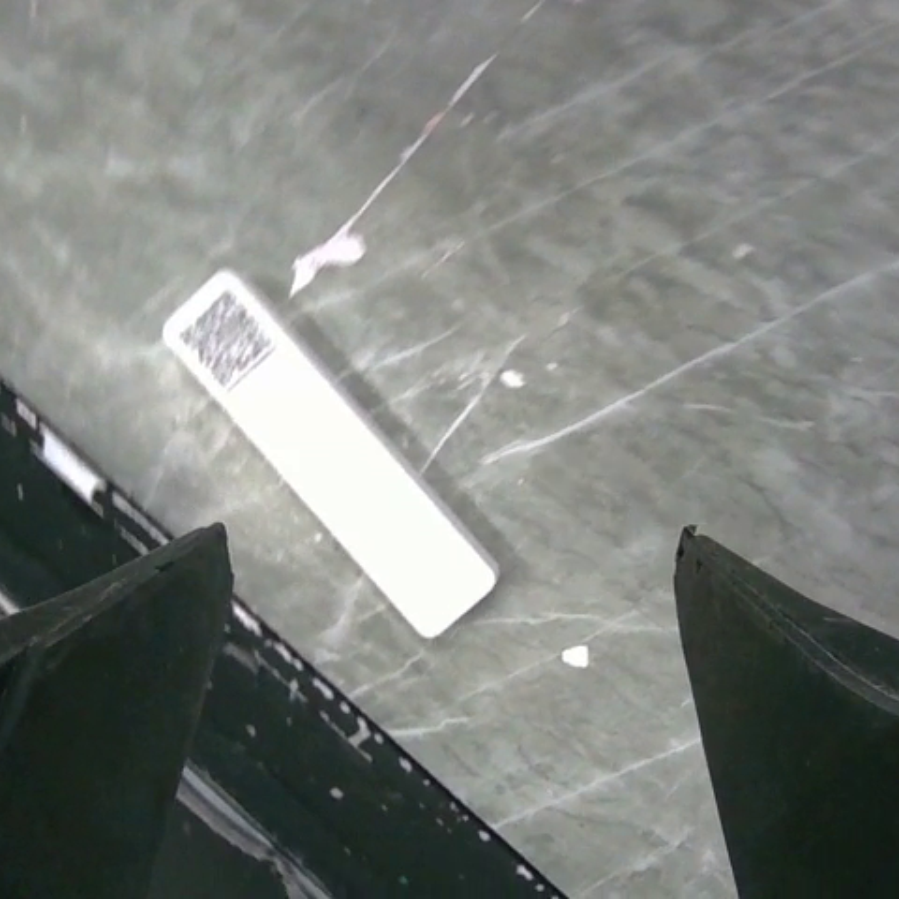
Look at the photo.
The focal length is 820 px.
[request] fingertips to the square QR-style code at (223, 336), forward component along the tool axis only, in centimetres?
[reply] 13.3 centimetres
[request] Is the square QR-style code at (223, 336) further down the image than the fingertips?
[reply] No
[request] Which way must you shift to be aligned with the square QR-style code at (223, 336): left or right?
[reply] Left
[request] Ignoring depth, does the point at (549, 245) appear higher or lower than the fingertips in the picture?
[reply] Higher
